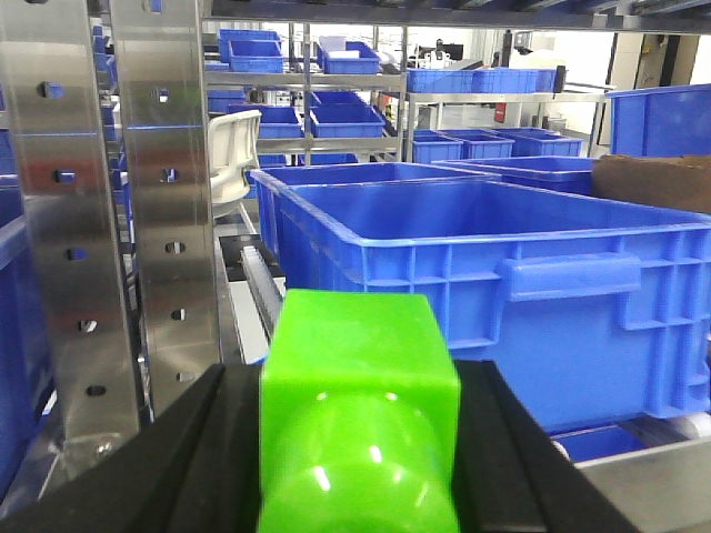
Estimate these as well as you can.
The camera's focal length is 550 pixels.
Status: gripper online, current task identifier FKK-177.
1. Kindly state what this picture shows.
The picture shows a bright green object at a dark gripper in front of blue plastic containers, metal posts and shelving.
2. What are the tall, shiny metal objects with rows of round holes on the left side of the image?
They are upright metal posts that appear to be part of a frame or shelving structure.
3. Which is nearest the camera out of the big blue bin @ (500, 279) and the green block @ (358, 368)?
the green block
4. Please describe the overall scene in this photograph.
The scene appears to be a storage or work area with many blue plastic containers arranged on metal shelving. A large blue container stands to the right, and perforated metal posts rise on the left. In the foreground, a bright green object is positioned at the dark jaws of a gripper.
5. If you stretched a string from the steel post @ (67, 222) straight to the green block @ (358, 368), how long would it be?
30.3 cm
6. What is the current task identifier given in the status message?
The current task identifier is FKK-177.
